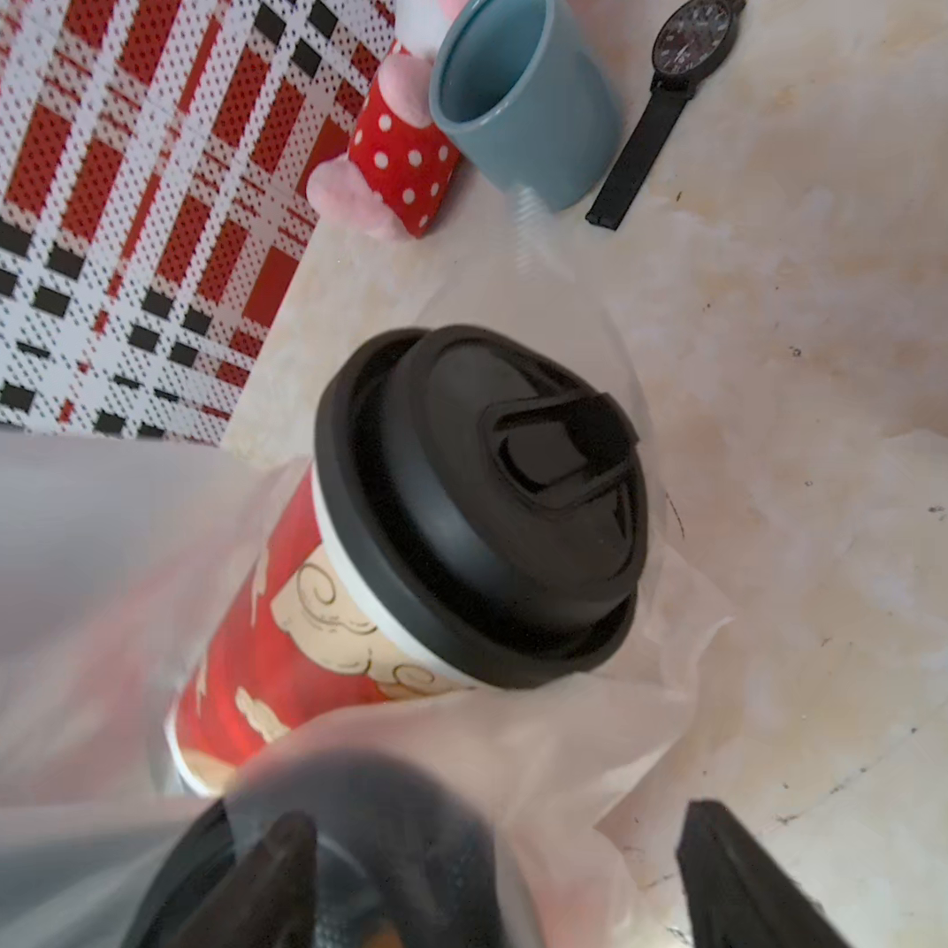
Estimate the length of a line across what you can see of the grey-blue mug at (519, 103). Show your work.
True size ~ 7.6 cm
Edge pixels: (452, 139), (597, 62)
Size in the image = sqrt((597 - 452)**2 + (139 - 62)**2) = 164 px
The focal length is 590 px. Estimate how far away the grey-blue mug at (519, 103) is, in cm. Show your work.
Depth = focal length * true size / size in the image = 590 * 7.6 / 164 = 27.3 cm
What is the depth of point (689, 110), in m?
0.297
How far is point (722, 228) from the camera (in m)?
0.275
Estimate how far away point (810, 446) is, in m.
0.236
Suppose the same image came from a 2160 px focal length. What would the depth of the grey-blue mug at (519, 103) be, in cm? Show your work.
Depth = focal length * true size / size in the image = 2160 * 7.6 / 164 = 100.1 cm
